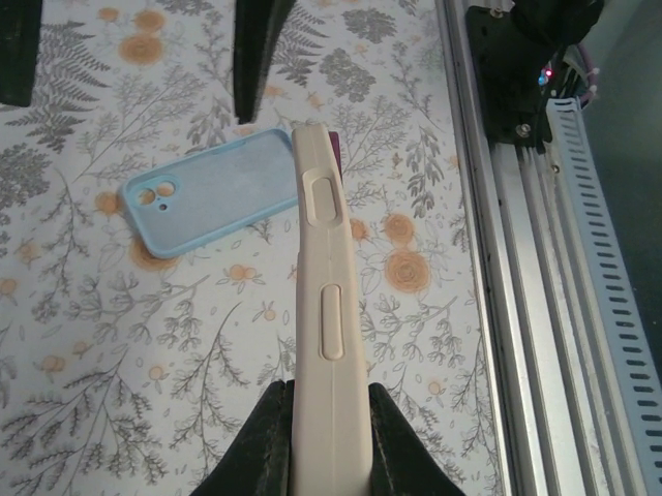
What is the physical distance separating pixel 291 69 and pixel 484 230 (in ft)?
0.815

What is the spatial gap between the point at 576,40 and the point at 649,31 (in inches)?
11.34

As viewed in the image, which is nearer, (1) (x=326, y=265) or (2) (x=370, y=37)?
(1) (x=326, y=265)

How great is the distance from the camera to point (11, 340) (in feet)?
0.970

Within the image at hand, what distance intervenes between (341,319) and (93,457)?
0.275m

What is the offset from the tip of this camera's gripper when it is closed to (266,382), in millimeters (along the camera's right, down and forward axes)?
(-45, 62, 223)

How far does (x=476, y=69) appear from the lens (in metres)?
0.497

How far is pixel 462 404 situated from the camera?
341 millimetres

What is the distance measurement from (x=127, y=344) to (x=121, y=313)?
0.024 meters

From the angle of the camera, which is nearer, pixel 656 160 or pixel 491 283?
pixel 491 283

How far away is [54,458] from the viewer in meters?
0.272

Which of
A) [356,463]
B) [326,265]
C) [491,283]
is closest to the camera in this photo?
[356,463]

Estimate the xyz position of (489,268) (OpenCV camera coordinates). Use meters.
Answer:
(0.141, 0.018, 0.401)

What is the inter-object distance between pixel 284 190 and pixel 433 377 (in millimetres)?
195

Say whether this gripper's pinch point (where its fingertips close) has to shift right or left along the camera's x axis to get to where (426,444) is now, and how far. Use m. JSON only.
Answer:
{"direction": "right", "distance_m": 0.069}

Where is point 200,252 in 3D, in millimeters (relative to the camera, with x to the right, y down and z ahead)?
(-103, 4, 350)

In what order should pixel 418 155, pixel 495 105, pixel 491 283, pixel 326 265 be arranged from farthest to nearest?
pixel 495 105, pixel 418 155, pixel 491 283, pixel 326 265

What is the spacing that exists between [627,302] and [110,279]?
0.437 m

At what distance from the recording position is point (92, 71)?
404mm

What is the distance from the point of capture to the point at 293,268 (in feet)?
1.182

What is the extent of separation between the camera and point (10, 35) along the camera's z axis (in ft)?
0.441

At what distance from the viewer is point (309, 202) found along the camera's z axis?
0.112 meters

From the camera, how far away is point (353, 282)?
0.089 metres

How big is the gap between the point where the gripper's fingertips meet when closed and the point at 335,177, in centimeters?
5.8

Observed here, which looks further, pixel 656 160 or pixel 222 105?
pixel 656 160

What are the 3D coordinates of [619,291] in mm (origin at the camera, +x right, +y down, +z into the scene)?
(260, 40, 409)

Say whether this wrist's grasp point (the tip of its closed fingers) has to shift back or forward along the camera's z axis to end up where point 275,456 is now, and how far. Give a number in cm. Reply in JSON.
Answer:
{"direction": "back", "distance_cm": 2.9}
